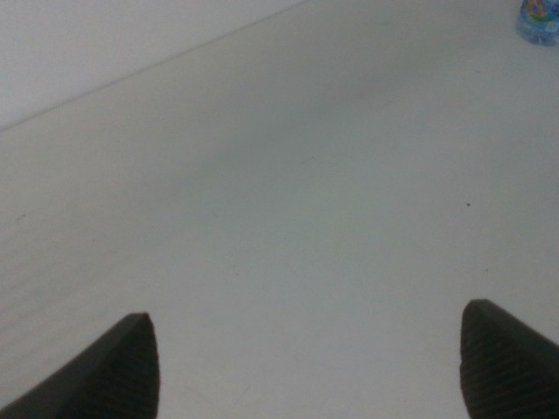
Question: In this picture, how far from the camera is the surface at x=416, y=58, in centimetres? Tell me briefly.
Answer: The surface at x=416, y=58 is at a depth of 61.0 cm.

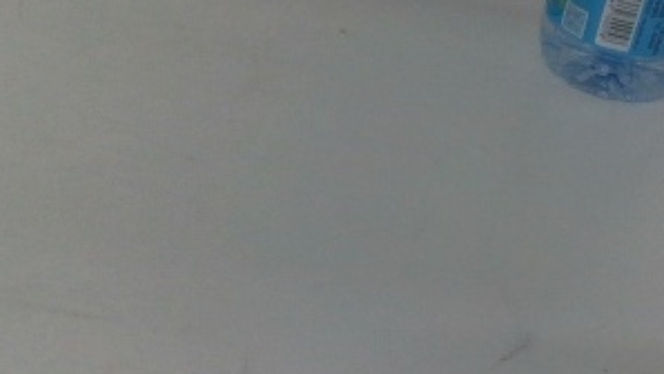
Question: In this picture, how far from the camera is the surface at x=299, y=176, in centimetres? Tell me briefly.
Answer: The surface at x=299, y=176 is at a depth of 34.8 cm.

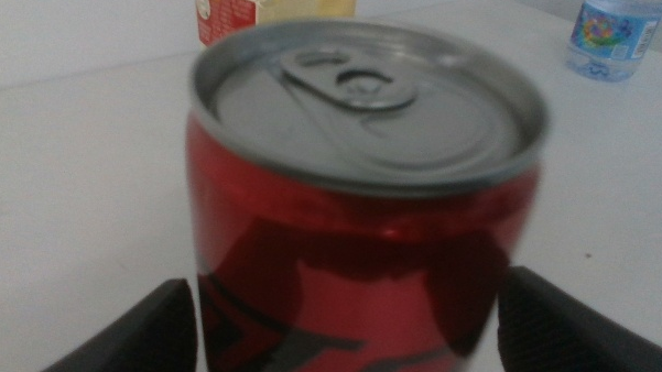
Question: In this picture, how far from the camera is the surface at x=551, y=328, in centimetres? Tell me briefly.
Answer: The surface at x=551, y=328 is at a depth of 9.3 cm.

